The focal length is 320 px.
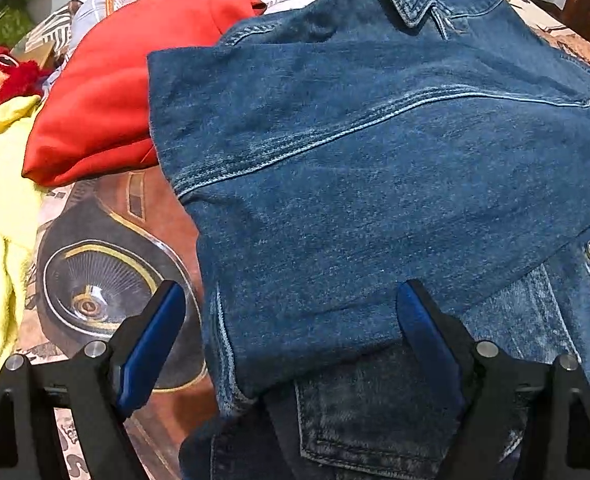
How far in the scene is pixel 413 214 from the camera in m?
0.13

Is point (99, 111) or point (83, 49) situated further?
point (83, 49)

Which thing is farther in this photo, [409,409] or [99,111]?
[99,111]

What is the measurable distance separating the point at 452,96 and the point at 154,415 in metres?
0.25

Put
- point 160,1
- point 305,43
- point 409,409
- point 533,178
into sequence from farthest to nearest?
point 160,1 → point 305,43 → point 533,178 → point 409,409

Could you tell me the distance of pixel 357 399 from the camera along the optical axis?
0.10 meters

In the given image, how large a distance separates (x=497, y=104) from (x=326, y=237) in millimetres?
126

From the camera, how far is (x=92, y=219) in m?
0.20

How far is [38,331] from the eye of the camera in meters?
0.16

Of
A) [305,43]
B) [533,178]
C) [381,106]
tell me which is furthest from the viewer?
[305,43]

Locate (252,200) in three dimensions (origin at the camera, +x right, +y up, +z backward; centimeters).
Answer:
(-2.1, 1.9, -15.2)

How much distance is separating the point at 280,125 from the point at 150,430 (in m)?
0.19

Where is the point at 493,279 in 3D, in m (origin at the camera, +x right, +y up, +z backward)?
(0.080, -0.018, -0.109)

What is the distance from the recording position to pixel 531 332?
92 millimetres

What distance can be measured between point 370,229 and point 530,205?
8.0cm

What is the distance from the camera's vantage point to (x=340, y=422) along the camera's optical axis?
0.10 m

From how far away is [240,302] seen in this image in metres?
0.13

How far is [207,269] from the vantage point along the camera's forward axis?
14.9 cm

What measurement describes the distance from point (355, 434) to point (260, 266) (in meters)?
0.08

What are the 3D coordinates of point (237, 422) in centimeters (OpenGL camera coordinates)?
(-2.5, -8.3, -12.3)

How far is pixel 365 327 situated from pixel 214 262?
7.6 cm

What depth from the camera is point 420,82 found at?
0.16 meters

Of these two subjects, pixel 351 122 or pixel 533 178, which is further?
pixel 351 122
